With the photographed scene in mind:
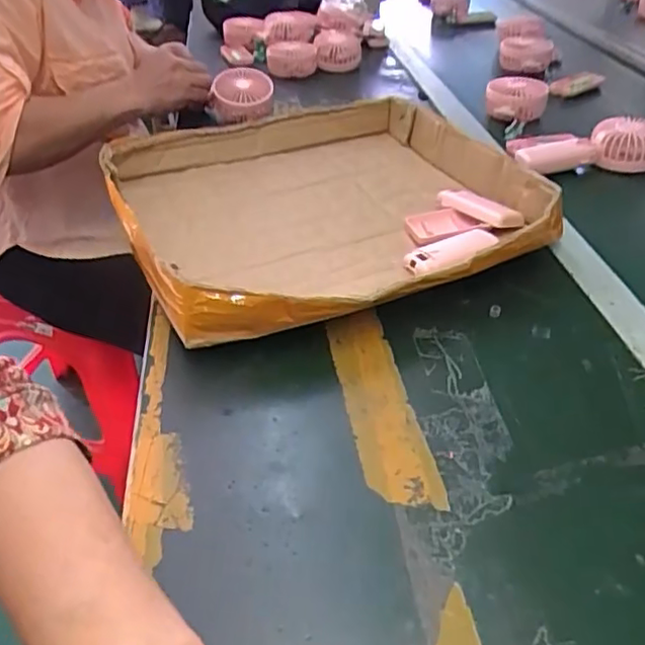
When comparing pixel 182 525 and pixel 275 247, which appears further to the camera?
pixel 275 247

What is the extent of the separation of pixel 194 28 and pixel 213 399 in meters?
1.279

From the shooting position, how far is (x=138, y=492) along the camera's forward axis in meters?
0.412

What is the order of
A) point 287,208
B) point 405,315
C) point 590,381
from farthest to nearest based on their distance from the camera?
point 287,208 → point 405,315 → point 590,381

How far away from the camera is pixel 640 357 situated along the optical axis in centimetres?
51.3

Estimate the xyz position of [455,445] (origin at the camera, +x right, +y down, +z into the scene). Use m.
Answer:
(0.094, 0.087, 0.446)

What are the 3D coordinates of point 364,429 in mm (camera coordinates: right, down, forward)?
(30, 78, 455)

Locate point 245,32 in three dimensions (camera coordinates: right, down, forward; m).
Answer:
(-0.162, -0.608, 1.277)

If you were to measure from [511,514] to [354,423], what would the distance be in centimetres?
12.3

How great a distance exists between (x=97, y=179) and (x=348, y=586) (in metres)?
0.749

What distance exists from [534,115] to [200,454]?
75.0 cm

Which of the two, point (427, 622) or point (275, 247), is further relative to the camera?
point (275, 247)

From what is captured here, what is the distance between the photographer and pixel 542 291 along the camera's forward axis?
1.940 feet

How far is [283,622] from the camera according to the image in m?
0.347

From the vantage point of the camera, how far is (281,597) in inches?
14.17

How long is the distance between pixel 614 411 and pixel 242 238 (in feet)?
1.305

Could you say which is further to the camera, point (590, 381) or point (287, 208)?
point (287, 208)

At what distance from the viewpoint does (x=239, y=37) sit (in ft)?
4.127

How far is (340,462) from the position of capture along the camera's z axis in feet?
1.432

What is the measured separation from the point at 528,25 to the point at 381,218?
2.443 feet

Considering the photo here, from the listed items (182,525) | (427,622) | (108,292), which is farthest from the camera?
(108,292)

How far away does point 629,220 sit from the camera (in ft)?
2.507

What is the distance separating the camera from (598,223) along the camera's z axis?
2.516 ft
